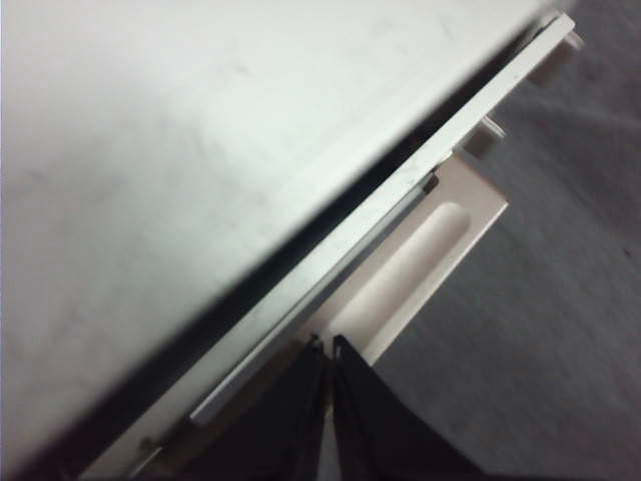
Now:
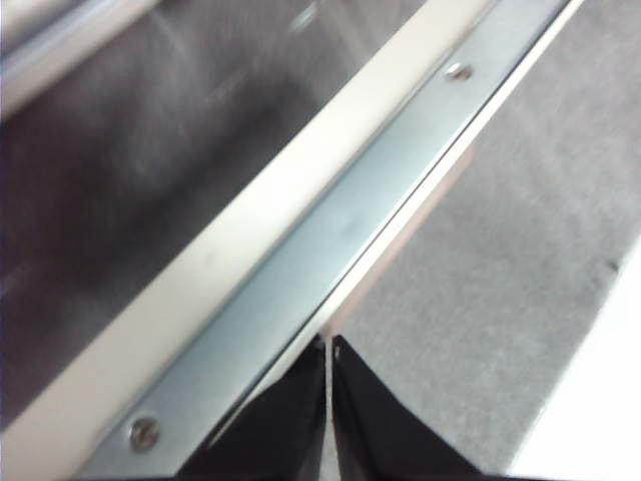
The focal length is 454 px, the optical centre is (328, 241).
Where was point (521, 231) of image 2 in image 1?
[614, 427]
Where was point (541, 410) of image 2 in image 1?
out of view
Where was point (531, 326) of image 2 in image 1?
out of view
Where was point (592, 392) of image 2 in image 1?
out of view
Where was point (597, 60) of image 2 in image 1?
out of view
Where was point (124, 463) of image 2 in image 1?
out of view
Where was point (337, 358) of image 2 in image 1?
on the gripper
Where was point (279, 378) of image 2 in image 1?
moved
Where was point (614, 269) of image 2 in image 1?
out of view
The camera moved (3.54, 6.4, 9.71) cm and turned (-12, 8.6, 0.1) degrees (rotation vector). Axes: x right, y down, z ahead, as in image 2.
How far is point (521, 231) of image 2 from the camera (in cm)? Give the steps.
Same point in image 1: (614, 427)
Lens distortion: small
With the camera's turn undone = (614, 427) rotated by (12, -8.6, -0.1) degrees = (514, 313)
Disparity in y = 313 - 231 = 82 px
Pixels from centre = 313 - 241 = 72 px
Depth = (focal length * move down - pixels from centre * move ahead) / disparity = (454 * 6.4 - 72 * 9.71) / 82 = (2905.6 - 699.12) / 82 = 2206.48 / 82 = 26.9 cm
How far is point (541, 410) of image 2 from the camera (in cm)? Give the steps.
Same point in image 1: out of view, so can't triangulate
Depth ≈ 25.3 cm
